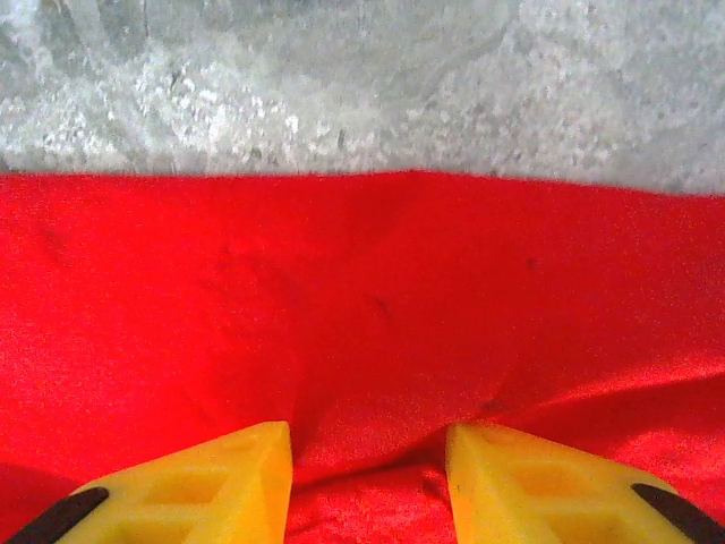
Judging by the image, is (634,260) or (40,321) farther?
(40,321)

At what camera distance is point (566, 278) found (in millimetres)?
87

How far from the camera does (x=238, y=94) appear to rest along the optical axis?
89 millimetres

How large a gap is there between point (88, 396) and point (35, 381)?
15 millimetres

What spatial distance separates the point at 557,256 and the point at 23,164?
0.121 metres

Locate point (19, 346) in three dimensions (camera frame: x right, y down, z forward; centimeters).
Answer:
(-8.7, 1.9, 11.1)

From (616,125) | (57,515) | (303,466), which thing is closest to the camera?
(57,515)

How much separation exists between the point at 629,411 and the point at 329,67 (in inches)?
3.65

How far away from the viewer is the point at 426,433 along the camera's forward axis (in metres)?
0.098

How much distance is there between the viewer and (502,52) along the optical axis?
79mm

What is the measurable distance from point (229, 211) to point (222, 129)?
1.7 centimetres

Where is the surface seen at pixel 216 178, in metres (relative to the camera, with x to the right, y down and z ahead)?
(-0.031, -0.020, 0.094)

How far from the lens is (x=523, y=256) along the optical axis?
0.087 meters

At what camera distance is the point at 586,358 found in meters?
0.090

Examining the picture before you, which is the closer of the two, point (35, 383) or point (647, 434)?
point (647, 434)

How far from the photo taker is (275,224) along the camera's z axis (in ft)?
0.307

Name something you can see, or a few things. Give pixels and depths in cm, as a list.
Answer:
- t-shirt (363, 295): 9.4 cm

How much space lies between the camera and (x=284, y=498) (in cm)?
8.9
